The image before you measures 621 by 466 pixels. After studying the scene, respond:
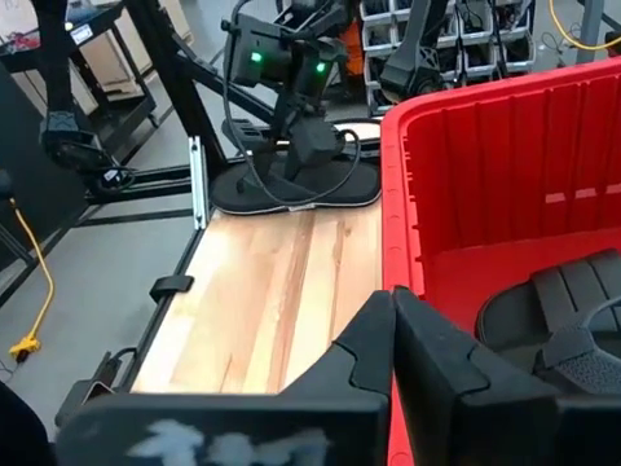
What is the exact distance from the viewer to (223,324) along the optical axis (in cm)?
53.1

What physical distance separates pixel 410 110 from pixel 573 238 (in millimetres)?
255

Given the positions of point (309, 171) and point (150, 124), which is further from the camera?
point (150, 124)

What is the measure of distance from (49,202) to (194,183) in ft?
7.06

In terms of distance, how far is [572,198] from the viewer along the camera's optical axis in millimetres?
440

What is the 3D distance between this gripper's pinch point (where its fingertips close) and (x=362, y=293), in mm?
406

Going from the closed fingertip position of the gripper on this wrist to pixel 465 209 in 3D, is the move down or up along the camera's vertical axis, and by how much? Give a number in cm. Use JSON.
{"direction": "up", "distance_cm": 4.7}

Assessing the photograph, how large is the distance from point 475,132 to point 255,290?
0.33 meters

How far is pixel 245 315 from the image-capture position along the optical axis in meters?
0.53

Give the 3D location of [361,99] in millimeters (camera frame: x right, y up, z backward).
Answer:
(339, 876, -2723)

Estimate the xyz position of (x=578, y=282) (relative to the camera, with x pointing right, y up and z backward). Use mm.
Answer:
(245, -45, -358)

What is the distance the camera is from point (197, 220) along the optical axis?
0.70 meters

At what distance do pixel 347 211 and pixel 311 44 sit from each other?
0.786ft

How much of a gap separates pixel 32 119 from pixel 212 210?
2187 millimetres

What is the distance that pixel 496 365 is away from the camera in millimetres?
63

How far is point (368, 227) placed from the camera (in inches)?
23.47

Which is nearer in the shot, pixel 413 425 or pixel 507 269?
pixel 413 425

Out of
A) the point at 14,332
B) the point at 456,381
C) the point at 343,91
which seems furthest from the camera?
the point at 343,91

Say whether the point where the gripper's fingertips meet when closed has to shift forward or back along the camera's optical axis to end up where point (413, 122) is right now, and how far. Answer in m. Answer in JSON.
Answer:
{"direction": "forward", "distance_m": 0.292}

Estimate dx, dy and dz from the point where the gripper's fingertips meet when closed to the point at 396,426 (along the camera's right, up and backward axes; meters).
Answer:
(0.018, -0.066, -0.074)

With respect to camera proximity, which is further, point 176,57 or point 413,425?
point 176,57

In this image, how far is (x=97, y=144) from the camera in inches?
31.31

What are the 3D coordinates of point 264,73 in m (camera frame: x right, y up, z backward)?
(-0.054, 0.192, -0.509)

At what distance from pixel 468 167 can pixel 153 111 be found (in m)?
3.38

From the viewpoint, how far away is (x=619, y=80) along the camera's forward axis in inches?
13.96

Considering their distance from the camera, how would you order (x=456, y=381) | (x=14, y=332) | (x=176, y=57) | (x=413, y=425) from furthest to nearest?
(x=14, y=332) → (x=176, y=57) → (x=413, y=425) → (x=456, y=381)

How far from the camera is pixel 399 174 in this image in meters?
0.33
